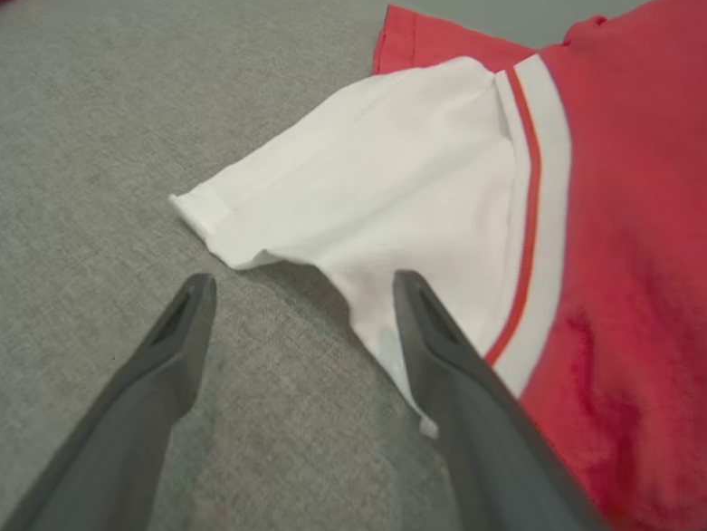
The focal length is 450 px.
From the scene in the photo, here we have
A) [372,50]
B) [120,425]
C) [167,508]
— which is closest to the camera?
[120,425]

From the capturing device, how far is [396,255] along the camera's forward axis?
12.4cm

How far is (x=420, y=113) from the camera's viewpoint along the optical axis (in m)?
0.162

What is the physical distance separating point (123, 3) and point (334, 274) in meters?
0.241

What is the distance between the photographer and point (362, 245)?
0.124 metres

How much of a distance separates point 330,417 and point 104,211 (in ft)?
0.334

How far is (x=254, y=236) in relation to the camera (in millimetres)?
136

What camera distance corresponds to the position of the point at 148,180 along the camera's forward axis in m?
0.152

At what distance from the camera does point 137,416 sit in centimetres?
6.8

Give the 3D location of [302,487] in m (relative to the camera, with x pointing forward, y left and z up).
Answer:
(0.101, 0.012, -0.050)

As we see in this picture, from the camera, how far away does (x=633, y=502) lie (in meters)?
0.099

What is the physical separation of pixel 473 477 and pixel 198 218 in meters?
0.107

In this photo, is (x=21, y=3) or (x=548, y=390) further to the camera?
(x=21, y=3)

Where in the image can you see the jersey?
[661,242]

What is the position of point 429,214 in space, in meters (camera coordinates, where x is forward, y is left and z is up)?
(0.133, -0.022, 0.015)

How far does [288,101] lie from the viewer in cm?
18.9

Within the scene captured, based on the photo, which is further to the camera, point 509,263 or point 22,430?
point 509,263

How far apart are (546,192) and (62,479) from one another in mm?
139
